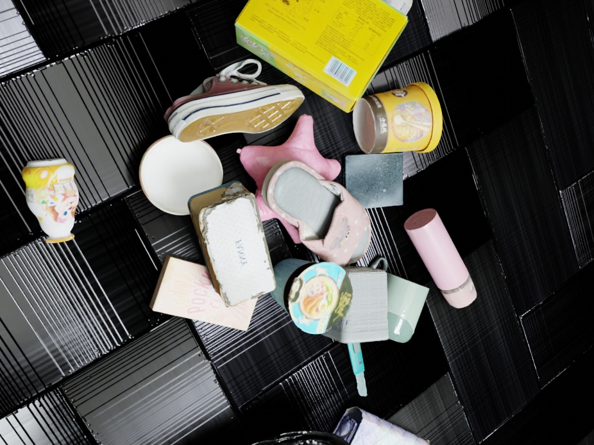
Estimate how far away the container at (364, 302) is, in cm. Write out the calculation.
Edge pixels: (355, 267), (355, 343)
Physical span ≈ 12.7 cm
Span in the image = 343 - 267 = 76 px
Focal length ≈ 590 px
Depth = focal length · physical span / span in the image = 590 · 12.7 / 76 = 98.6 cm
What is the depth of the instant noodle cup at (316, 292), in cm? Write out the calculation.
Edge pixels: (270, 294), (352, 294)
Physical span ≈ 13.0 cm
Span in the image = 352 - 270 = 82 px
Depth = focal length · physical span / span in the image = 590 · 13.0 / 82 = 93.5 cm
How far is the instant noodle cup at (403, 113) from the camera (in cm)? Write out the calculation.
Edge pixels: (352, 117), (442, 117)
Physical span ≈ 15.0 cm
Span in the image = 442 - 352 = 90 px
Depth = focal length · physical span / span in the image = 590 · 15.0 / 90 = 98.3 cm
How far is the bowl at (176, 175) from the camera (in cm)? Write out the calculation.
Edge pixels: (139, 175), (223, 175)
Physical span ≈ 12.1 cm
Span in the image = 223 - 139 = 84 px
Depth = focal length · physical span / span in the image = 590 · 12.1 / 84 = 85.0 cm
